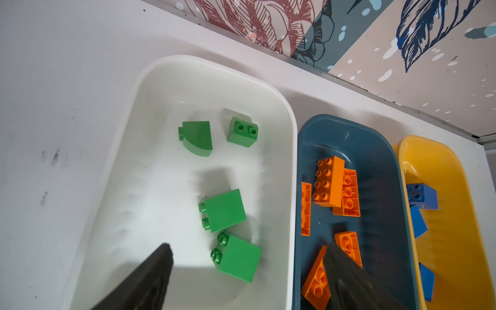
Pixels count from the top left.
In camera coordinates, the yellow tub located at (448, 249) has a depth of 292 mm.
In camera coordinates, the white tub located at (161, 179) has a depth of 195 mm.
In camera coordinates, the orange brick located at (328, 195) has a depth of 232 mm.
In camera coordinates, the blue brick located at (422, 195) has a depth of 294 mm.
